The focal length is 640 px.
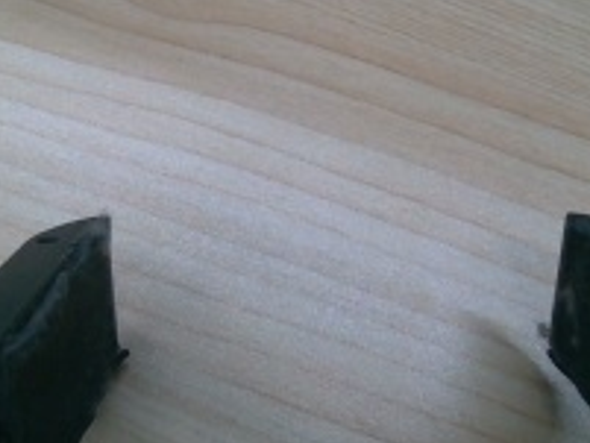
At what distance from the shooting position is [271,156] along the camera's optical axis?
13.3cm

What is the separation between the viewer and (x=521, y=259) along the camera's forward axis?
0.129 metres

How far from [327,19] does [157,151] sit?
0.055 m

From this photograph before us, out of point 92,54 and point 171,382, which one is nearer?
point 171,382

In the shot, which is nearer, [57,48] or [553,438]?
[553,438]

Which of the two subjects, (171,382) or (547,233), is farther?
(547,233)

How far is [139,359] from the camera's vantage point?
11.1 centimetres

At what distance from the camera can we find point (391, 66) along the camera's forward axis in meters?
0.150

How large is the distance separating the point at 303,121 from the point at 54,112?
0.174 feet

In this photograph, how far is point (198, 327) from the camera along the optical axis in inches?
4.57

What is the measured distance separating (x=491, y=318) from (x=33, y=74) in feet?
0.355

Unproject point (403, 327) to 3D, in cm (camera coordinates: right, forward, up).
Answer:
(2.0, 12.1, -2.0)

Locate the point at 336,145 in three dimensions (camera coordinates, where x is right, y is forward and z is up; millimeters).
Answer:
(9, 137, 16)

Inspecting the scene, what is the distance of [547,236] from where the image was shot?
0.133m

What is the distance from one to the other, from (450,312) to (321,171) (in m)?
0.038

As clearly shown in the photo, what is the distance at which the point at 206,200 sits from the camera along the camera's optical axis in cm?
12.8

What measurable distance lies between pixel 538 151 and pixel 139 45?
93mm

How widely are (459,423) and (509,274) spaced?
0.032 meters

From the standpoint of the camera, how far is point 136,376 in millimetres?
111

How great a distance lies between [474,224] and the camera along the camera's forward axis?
0.430 feet

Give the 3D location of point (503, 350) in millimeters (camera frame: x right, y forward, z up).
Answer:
(39, 120, -24)
